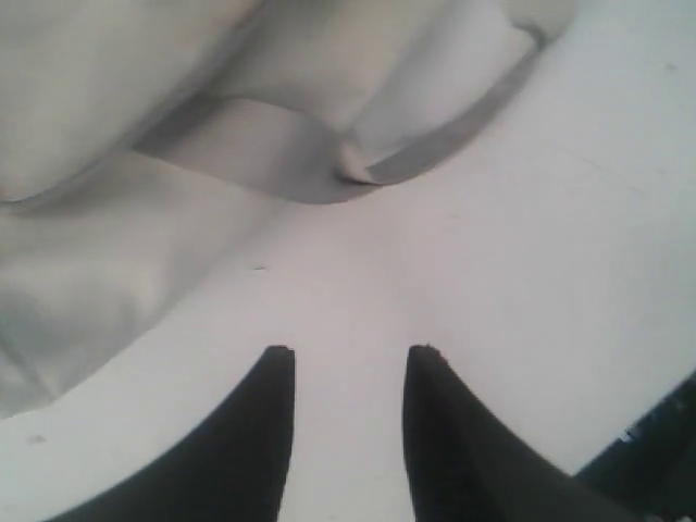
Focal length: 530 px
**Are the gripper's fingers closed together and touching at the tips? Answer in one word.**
No

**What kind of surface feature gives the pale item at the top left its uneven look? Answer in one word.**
Folds

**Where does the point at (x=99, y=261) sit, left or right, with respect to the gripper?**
Left, judging by the image.

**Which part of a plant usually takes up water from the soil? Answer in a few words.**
The roots

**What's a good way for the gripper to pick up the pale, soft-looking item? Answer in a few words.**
Pinch a raised edge gently

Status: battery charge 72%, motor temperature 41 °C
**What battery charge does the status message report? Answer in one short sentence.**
The battery charge is 72%.

